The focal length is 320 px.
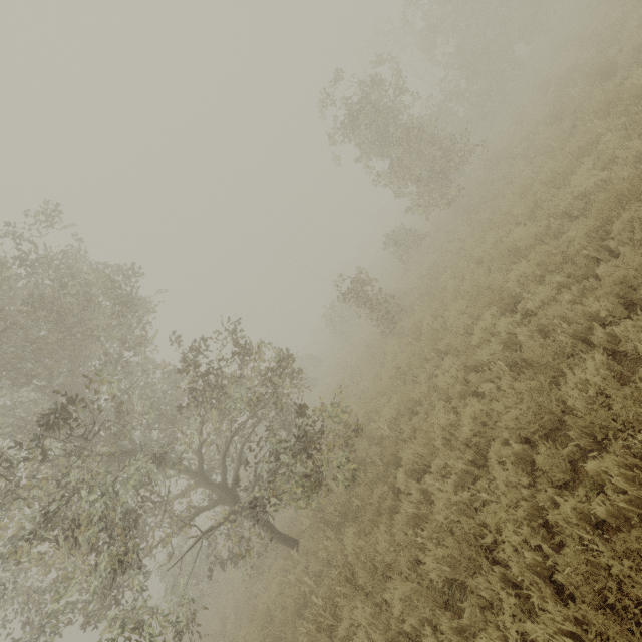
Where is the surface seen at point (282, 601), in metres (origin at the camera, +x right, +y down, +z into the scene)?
(-0.97, 7.02, 8.04)

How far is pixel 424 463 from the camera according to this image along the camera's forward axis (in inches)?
244

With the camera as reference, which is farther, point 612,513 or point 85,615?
point 85,615

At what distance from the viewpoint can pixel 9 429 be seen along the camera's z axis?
7.00m

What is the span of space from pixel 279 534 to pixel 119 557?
204 inches

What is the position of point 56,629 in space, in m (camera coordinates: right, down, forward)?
(-5.42, 6.33, 6.59)

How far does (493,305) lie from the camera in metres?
6.82

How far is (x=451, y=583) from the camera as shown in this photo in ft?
14.8

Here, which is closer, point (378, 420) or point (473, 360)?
point (473, 360)

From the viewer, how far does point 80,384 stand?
9758 mm

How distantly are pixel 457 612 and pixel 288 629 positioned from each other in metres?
4.70

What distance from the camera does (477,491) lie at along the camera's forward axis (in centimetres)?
496

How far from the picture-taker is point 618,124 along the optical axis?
6.48 meters

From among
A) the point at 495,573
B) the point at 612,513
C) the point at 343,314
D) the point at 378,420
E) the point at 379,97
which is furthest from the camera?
the point at 343,314

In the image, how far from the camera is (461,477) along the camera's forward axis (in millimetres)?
5203

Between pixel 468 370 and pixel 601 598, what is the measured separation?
4.28 meters

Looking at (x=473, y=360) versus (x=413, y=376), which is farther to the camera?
(x=413, y=376)

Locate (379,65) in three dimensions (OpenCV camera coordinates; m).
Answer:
(2.34, -10.17, 12.78)

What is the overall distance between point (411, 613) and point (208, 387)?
19.9ft

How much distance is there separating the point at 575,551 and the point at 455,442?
7.88 feet

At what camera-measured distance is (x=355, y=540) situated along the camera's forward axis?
21.7 feet

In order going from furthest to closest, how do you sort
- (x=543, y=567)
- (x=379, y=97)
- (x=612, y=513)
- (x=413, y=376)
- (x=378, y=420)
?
(x=379, y=97) > (x=413, y=376) > (x=378, y=420) > (x=543, y=567) > (x=612, y=513)

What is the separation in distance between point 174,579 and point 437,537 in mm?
17941
